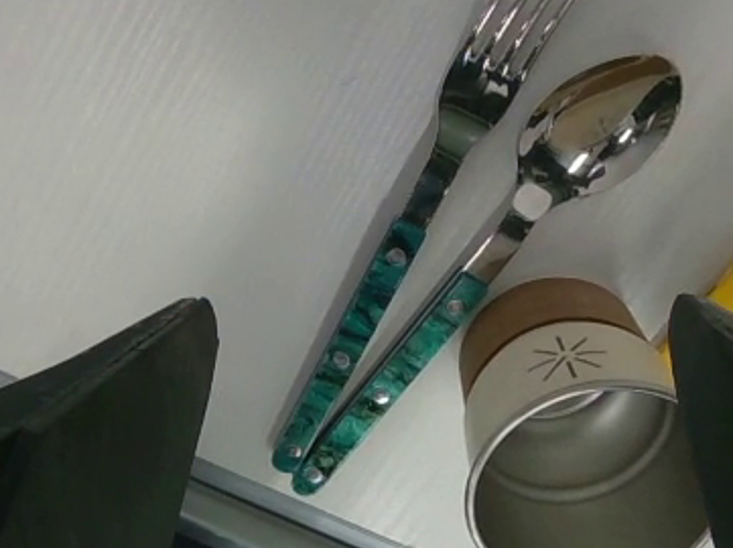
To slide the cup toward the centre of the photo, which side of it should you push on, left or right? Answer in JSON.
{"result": "right"}

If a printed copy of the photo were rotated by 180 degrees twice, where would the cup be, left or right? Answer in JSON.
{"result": "right"}

